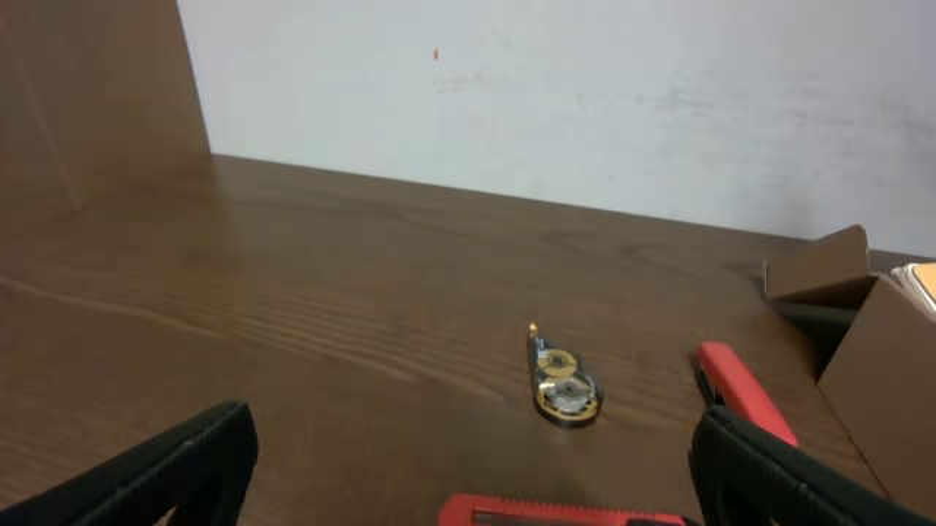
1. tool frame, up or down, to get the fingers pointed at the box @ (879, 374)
To aim directly at the box @ (879, 374), the end effector must shift, in its own frame, down.
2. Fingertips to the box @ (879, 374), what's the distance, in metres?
The distance from the fingertips to the box is 0.328 m.
